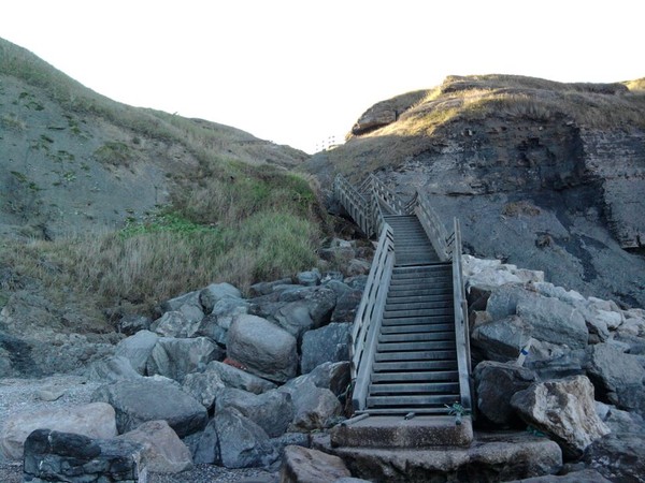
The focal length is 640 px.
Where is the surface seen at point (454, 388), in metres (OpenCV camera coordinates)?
(2.10, 2.34, 10.21)

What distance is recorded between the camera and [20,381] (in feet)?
39.7

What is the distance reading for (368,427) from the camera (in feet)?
28.4

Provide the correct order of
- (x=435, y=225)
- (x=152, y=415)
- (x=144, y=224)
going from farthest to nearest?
(x=144, y=224) > (x=435, y=225) > (x=152, y=415)

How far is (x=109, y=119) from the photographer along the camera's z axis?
93.9 feet

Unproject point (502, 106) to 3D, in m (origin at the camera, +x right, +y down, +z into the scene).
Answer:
(8.95, -6.71, 31.89)

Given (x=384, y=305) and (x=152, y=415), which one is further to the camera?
(x=384, y=305)

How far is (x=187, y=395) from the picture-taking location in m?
10.2

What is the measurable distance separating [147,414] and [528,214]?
21.5m

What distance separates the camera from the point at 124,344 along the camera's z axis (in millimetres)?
13320

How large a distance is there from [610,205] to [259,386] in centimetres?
2040

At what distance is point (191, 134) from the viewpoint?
34.2 meters

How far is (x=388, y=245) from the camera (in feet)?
51.8

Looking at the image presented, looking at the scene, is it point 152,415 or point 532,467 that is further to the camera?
point 152,415

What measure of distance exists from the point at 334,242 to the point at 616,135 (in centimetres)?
1517

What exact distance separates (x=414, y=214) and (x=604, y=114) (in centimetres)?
1382

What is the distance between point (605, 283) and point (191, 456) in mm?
19619

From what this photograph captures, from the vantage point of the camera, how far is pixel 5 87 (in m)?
26.4

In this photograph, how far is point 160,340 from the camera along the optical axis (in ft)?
43.9

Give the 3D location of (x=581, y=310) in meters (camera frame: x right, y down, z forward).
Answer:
(5.43, 1.46, 13.47)

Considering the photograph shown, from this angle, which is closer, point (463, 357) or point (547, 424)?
point (547, 424)

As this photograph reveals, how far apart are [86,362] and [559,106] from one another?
25.6 m

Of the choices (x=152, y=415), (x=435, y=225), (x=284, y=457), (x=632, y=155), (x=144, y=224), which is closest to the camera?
(x=284, y=457)
